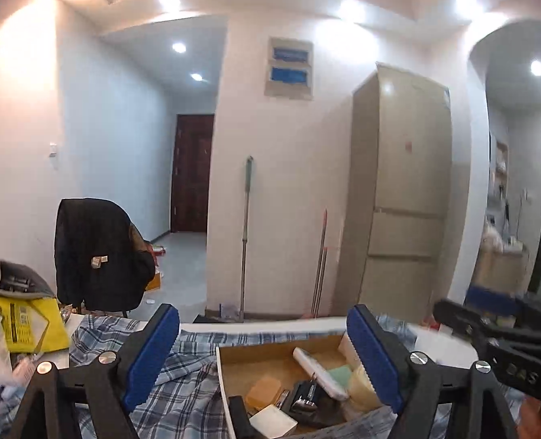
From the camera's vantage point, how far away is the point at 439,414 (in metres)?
0.22

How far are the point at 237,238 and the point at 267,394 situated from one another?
4.651ft

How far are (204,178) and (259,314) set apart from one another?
2986 millimetres

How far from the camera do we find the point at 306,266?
171.6 cm

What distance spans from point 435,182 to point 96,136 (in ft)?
8.96

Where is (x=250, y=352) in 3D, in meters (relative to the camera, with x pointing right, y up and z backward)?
(-0.032, -0.220, -0.369)

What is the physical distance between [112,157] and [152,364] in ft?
9.14

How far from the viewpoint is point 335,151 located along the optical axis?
5.340 feet

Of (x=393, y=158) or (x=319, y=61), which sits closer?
(x=393, y=158)

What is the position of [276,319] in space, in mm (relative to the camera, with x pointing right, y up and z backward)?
(50, -753, -1763)

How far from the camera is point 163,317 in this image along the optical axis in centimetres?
9.1

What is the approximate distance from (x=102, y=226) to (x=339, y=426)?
141.0cm

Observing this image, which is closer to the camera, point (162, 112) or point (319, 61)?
point (319, 61)

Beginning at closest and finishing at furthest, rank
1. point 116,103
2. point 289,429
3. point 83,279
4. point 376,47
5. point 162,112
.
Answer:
point 289,429 → point 83,279 → point 376,47 → point 116,103 → point 162,112

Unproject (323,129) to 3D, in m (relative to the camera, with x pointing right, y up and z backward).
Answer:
(0.362, 0.621, -1.606)

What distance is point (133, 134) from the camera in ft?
8.52

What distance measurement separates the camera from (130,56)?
2.04 metres

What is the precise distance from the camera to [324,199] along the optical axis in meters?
1.67

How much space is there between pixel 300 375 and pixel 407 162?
1201mm

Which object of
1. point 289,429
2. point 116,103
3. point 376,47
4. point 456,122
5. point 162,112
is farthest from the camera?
point 162,112

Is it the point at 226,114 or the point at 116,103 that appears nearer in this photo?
the point at 226,114

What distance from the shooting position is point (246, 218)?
1661 millimetres

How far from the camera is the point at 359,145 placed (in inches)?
56.88
